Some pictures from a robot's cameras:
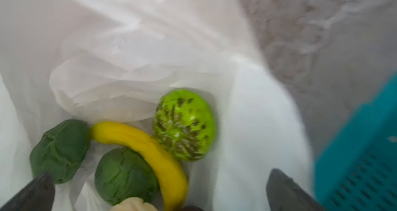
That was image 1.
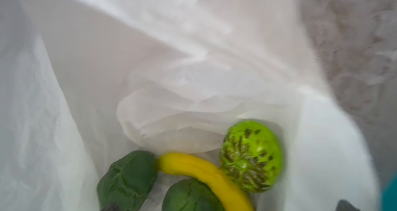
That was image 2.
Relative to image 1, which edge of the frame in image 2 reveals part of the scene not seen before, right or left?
left
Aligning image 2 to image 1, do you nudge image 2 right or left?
left
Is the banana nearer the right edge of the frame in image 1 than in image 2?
no
